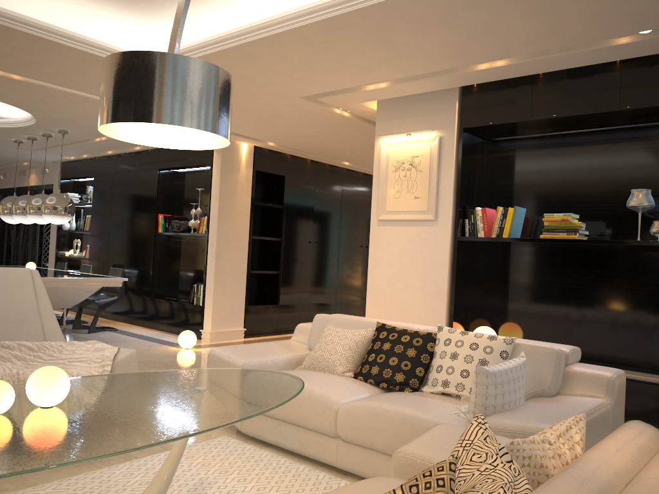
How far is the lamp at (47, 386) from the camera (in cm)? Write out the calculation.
Edges: (25, 386), (70, 386)
True size ≈ 16.1 cm
Apparent size = 70 − 25 = 45 px
Focal length ≈ 570 px
Distance from the camera = focal length × true size ÷ apparent size = 570 × 16.1 ÷ 45 = 203.9 cm
